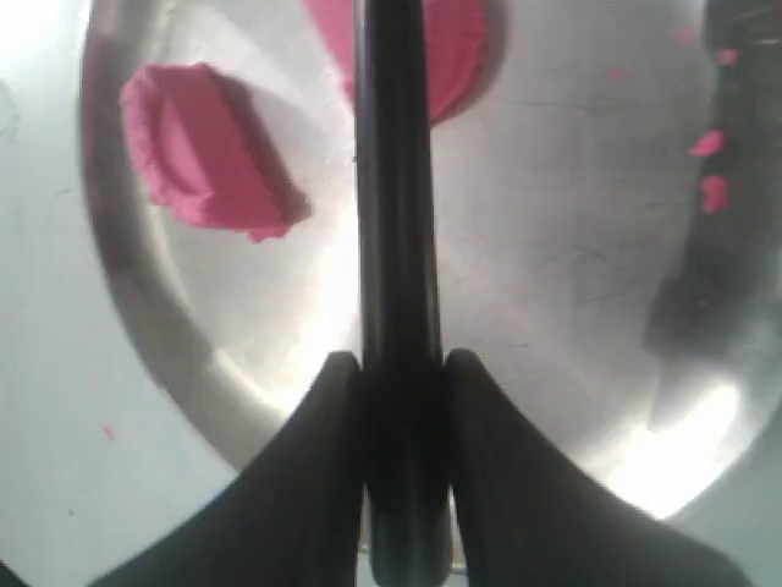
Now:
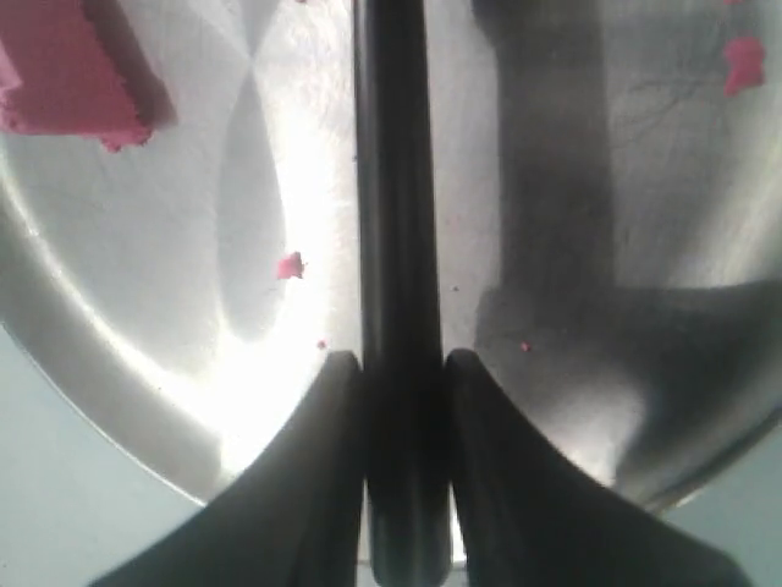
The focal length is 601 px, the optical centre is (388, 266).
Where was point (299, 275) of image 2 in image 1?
hidden
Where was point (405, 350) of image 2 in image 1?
moved
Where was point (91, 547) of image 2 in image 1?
out of view
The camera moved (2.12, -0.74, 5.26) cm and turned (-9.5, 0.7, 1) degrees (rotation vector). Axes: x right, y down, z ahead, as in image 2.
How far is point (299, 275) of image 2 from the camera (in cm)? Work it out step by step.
In image 1: hidden, so can't triangulate
Estimated depth ≈ 16.1 cm
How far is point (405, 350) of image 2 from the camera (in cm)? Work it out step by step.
In image 1: it moved, so can't triangulate
Estimated depth ≈ 10.8 cm
